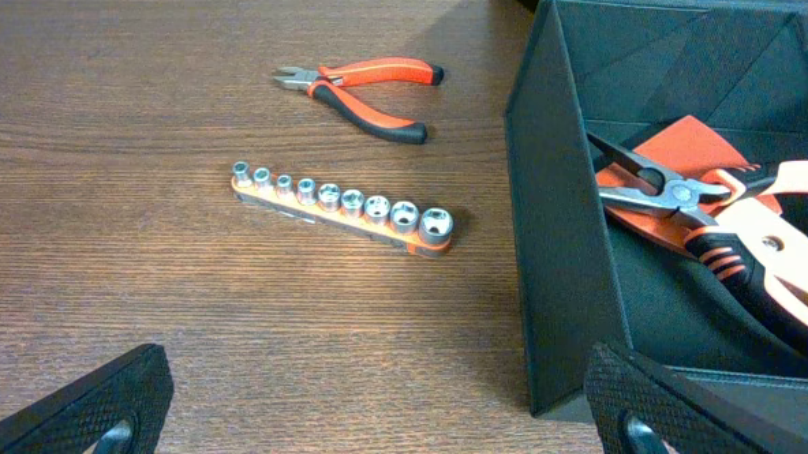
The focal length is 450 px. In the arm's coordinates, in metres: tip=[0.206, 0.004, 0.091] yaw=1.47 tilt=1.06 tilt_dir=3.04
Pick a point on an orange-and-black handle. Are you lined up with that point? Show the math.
Orange-and-black handle: at (770, 299)
Where the gripper would land if lowered vertically: (376, 435)
Offset right in the picture: about 0.176 m
Offset up in the picture: about 0.053 m
Picture right, in the arm's axes = (cos(yaw), sin(yaw)) = (cos(1.47), sin(1.47)) = (0.101, 0.995)
Picture up, in the arm's axes = (-sin(yaw), cos(yaw)) = (-0.995, 0.101)
Move = offset right * picture right + offset up * picture up = 0.176 * (0.101, 0.995) + 0.053 * (-0.995, 0.101) = (-0.035, 0.180) m
New position = tip + move = (0.206, 0.004) + (-0.035, 0.180) = (0.171, 0.184) m
Distance to move = sqrt((-0.035)^2 + 0.180^2) = 0.183 m
Lined up (within 0.02 m)? 0.183 >= 0.02, so no
